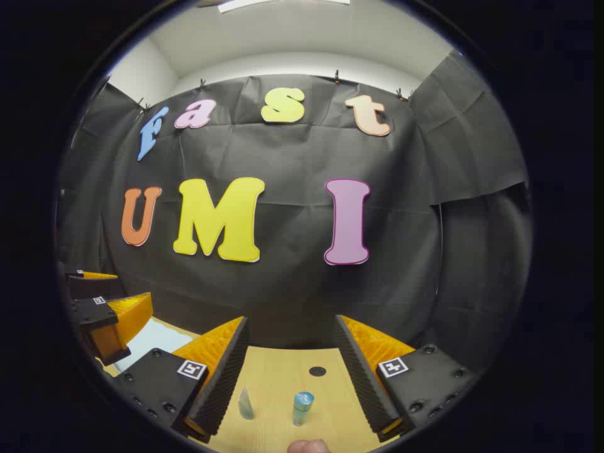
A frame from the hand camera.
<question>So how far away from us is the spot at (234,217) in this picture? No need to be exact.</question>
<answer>72 cm</answer>
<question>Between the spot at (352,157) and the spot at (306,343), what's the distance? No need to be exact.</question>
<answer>85 cm</answer>
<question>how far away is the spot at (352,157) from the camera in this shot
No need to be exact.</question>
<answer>75 cm</answer>
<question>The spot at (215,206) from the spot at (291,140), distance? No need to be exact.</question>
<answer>41 cm</answer>
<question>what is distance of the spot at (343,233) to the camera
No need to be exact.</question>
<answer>70 cm</answer>
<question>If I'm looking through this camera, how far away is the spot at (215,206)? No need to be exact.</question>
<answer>73 cm</answer>
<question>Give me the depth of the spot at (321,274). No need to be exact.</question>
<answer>71 cm</answer>
